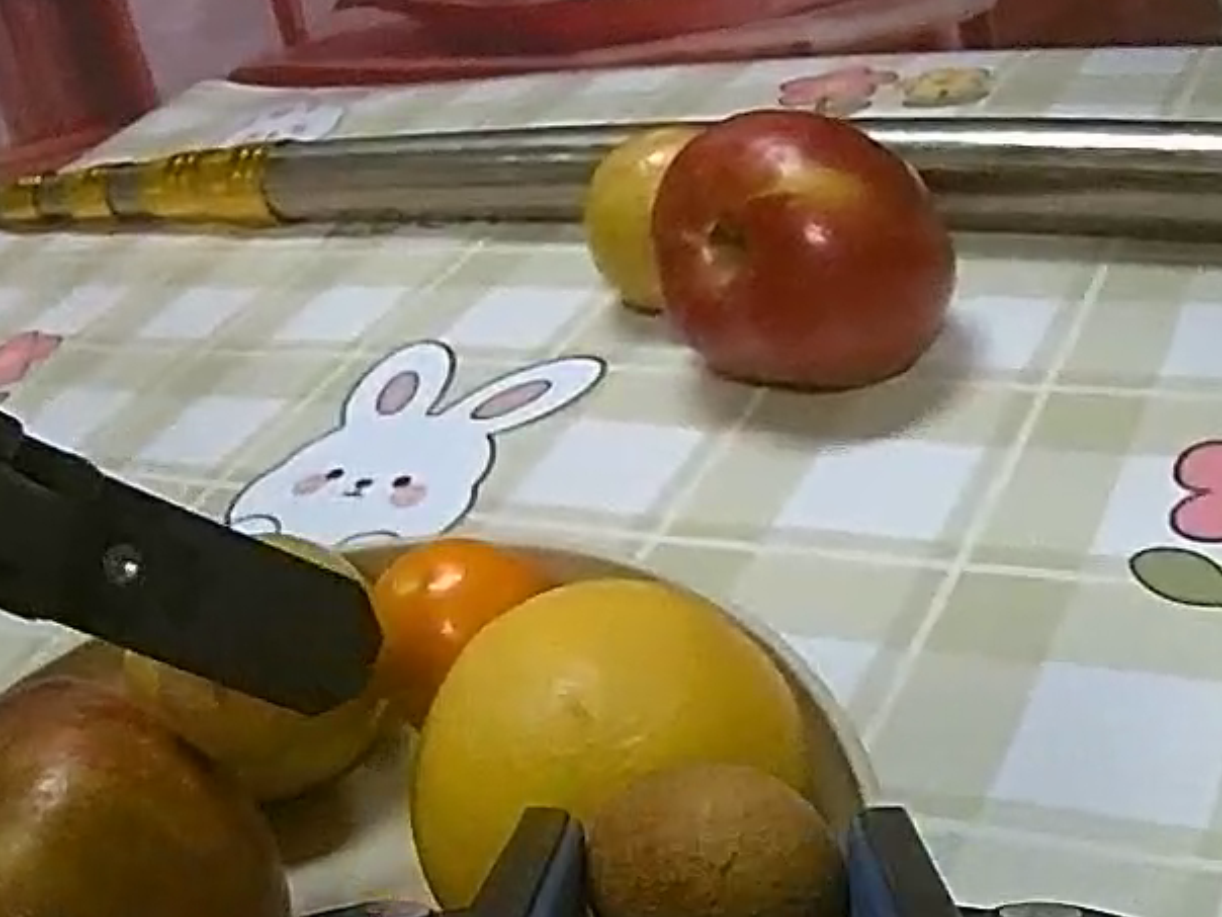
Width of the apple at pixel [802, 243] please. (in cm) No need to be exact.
7 centimeters

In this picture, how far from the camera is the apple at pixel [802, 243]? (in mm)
327 millimeters

